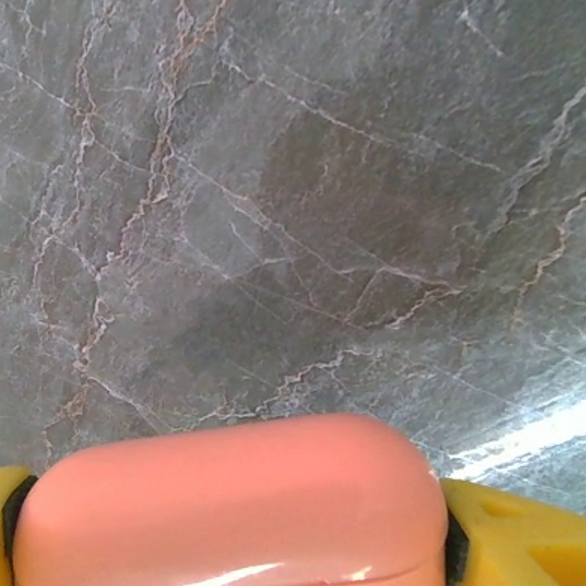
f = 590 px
The distance from the camera to the coral-pink charging case near <230, 529> is 72 mm.
